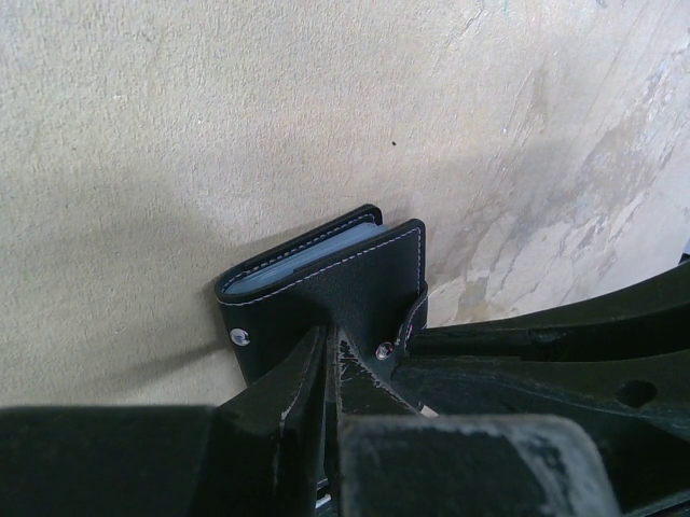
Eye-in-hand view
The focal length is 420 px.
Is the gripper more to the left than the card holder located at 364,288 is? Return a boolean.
True
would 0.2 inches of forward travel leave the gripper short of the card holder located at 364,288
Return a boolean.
True
